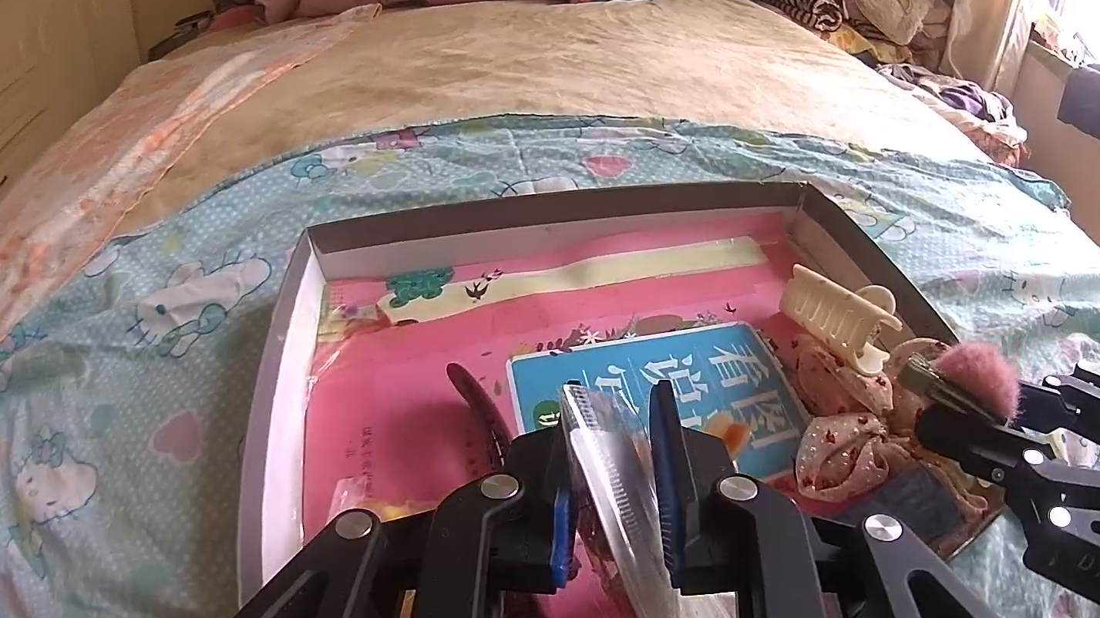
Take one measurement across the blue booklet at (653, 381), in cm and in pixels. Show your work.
True size ≈ 13.1 cm
Opposite edges: (520, 356), (804, 410)
Apparent size = sqrt((804 - 520)^2 + (410 - 356)^2) = 289 px
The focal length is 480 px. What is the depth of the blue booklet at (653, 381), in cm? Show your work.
Distance from the camera = focal length * true size / apparent size = 480 * 13.1 / 289 = 21.8 cm
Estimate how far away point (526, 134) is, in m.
0.373
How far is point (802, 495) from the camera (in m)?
0.161
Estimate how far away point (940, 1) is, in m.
1.275
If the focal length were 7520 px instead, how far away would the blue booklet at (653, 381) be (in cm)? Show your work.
Distance from the camera = focal length * true size / apparent size = 7520 * 13.1 / 289 = 340.9 cm
